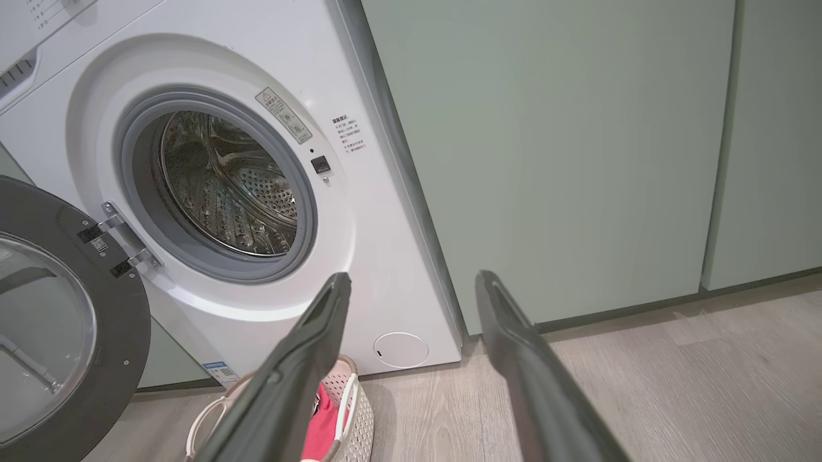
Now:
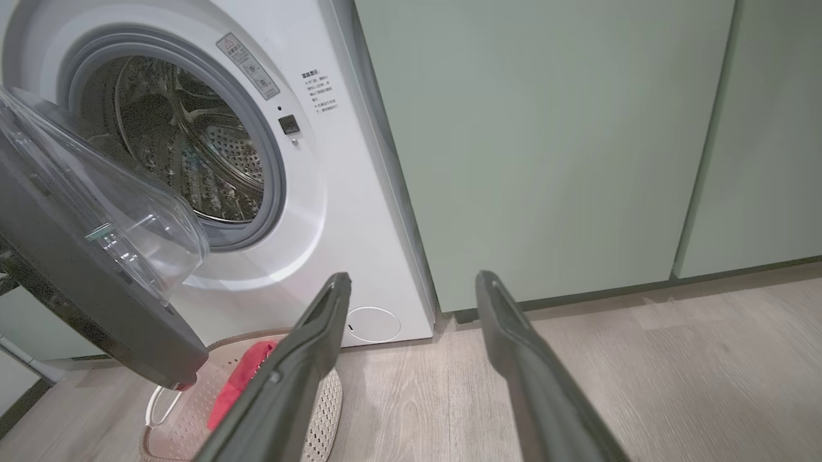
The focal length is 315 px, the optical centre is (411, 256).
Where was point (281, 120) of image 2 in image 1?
[313, 161]
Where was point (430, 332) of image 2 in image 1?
[458, 356]
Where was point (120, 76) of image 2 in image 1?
[165, 129]
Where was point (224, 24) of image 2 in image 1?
[263, 80]
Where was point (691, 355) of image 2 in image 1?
[730, 369]
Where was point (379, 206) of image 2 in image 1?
[405, 234]
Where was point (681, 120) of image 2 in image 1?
[693, 136]
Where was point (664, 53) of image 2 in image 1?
[669, 76]
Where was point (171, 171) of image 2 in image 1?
[207, 211]
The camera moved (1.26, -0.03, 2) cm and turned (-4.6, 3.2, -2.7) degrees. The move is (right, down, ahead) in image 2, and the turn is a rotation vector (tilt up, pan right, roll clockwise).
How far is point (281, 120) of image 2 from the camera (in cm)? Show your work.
In image 1: (313, 161)
Lens distortion: small
Without the rotation = (313, 161) rotated by (4.6, -3.2, 2.7) degrees = (296, 125)
Parallax in x = 296 - 281 = 15 px
Pixels from centre = 296 - 411 = -115 px
Depth = (focal length · move right - pixels from centre · move ahead) / parallax = (315 · 1.26 - (-115) · 2) / 15 = (396.9 - (-230)) / 15 = 626.9 / 15 = 41.8 cm
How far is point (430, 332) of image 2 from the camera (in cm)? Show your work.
In image 1: (458, 356)
Lens distortion: small
Without the rotation = (458, 356) rotated by (4.6, -3.2, 2.7) degrees = (435, 330)
Parallax in x = 435 - 430 = 5 px, too small to triangulate
Estimated depth ≈ 65.6 cm
